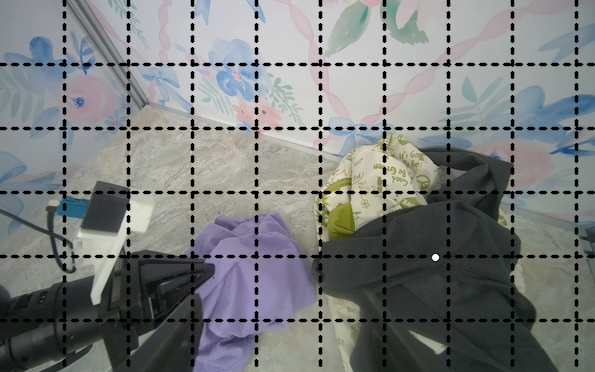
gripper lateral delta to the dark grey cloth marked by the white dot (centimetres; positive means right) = 20.5
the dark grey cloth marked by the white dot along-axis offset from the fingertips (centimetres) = 14.2
